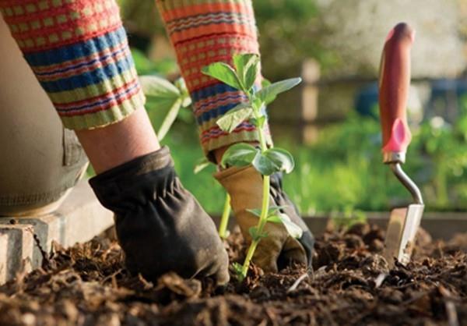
Operator: The small seedling plant at 251,152 — how long is it? Reply in plain English.
Robot: I'd say 7.5 in.
Operator: Give me the depth of the garden trowel. Reply in plain English.
Robot: Estimated at 48.6 in.
Operator: Tell me the width of the plant stem at 262,208 in the real world. Reply in plain English.
Robot: It measures about 0.3 in.
Operator: How long is the plant stem at 262,208 physically? Reply in plain English.
Robot: That's around 5.9 in.
